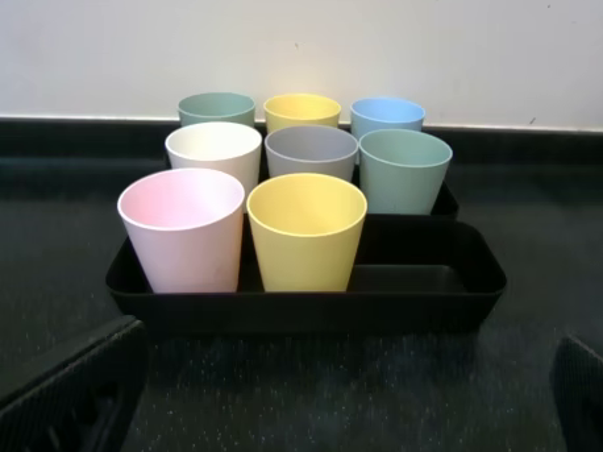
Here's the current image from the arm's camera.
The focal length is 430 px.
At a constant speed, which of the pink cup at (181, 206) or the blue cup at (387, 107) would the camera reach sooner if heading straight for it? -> The pink cup.
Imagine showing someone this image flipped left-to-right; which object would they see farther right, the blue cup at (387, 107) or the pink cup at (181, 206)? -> The pink cup.
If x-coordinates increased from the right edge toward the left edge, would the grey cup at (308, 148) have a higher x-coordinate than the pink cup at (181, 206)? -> No.
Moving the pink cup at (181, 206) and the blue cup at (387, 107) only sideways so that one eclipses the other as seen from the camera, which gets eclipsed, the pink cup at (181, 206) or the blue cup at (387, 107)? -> The blue cup.
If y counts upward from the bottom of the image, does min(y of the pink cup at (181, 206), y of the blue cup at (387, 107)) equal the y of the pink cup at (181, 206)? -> Yes.
